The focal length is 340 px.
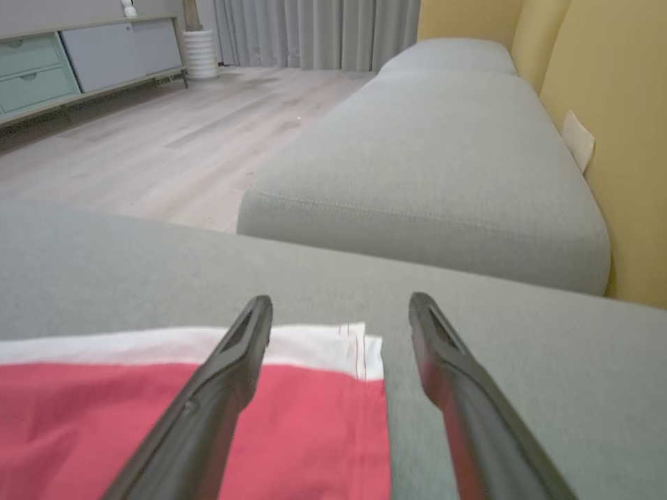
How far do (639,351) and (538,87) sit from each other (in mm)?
1324

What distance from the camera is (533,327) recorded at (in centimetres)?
25.2

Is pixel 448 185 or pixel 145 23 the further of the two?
pixel 145 23

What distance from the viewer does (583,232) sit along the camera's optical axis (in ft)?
1.449

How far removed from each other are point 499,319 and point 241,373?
0.771 feet

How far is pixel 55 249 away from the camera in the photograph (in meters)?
0.340

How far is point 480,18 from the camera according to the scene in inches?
87.06

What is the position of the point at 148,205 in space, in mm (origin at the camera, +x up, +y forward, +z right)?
(158, 1245, -667)

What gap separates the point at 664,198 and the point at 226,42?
421.9cm

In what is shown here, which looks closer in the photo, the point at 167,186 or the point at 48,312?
the point at 48,312

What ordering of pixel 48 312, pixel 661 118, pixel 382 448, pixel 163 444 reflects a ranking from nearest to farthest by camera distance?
1. pixel 163 444
2. pixel 382 448
3. pixel 48 312
4. pixel 661 118

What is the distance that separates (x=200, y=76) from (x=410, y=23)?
1925 mm

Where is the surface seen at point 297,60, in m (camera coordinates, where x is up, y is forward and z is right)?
(1.925, 3.609, -0.363)

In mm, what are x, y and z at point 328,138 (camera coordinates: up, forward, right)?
(206, 653, -10)

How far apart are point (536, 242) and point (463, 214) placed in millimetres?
99

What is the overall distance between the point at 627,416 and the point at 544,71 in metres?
1.410

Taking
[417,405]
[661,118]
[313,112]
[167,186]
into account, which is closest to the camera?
[417,405]

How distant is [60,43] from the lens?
74.33 inches

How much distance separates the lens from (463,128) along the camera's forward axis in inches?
26.43

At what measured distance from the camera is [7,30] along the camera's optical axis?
6.393ft

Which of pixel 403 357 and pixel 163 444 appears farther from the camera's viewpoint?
pixel 403 357

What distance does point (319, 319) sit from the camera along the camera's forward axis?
0.824 ft

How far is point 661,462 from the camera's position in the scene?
0.543 feet
